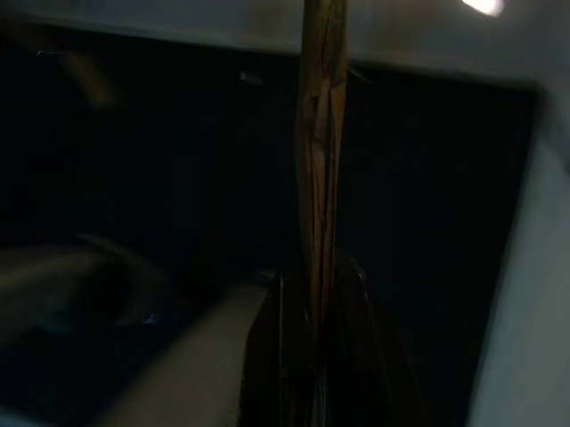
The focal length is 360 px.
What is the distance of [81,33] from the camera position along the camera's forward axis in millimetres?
810

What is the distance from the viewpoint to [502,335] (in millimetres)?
589

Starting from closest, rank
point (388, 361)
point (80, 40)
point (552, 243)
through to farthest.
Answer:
point (388, 361), point (552, 243), point (80, 40)

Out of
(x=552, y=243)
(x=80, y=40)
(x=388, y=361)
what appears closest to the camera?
(x=388, y=361)

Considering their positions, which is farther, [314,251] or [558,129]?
[558,129]

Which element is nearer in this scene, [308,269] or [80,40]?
[308,269]

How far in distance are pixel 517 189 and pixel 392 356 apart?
0.636 metres

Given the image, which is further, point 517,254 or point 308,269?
point 517,254

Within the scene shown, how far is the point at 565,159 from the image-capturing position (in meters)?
0.572

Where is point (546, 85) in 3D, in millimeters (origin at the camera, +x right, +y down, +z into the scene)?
(423, -201, 580)

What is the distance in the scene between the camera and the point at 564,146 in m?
0.572

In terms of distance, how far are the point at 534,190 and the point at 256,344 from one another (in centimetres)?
65.8

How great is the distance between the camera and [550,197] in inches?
22.66

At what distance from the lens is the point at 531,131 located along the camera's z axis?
0.583 metres

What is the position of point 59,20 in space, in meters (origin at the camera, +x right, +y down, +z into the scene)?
(-0.520, -0.436, 0.821)

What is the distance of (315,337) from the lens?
0.234ft

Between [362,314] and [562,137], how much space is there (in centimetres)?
67.4

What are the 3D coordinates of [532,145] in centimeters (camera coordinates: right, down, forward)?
(40.3, -10.5, 58.3)

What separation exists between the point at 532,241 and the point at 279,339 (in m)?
0.652

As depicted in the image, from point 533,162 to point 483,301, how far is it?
0.242 metres

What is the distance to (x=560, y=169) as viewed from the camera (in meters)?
0.573

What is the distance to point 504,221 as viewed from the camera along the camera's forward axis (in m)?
0.589

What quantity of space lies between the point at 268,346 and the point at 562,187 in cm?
67.4
